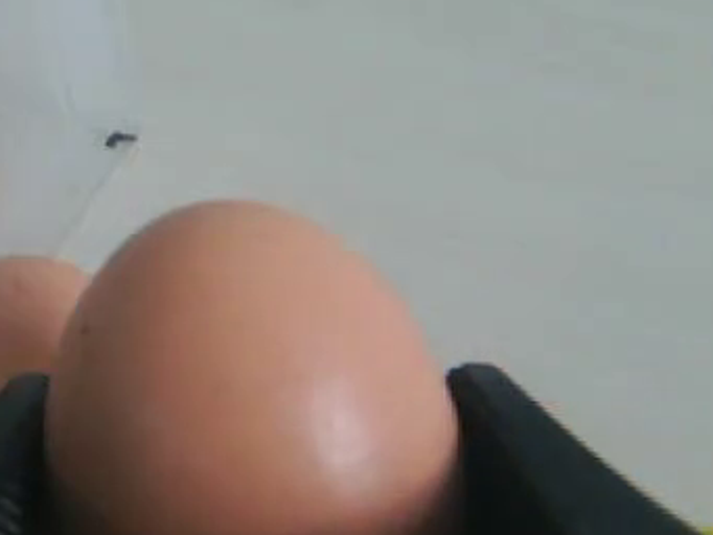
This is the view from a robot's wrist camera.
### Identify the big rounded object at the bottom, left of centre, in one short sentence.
It looks like a brown egg.

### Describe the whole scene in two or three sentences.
A large, smooth, brown egg-like object fills the lower part of the view, between two dark gripper fingers. Part of a similar rounded object shows behind it at the left edge. The background is a plain pale grey surface, with a small dark mark near the upper left.

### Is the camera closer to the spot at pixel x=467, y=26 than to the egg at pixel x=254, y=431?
Nope.

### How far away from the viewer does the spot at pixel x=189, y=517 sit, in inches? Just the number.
3.5

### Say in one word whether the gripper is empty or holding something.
Holding

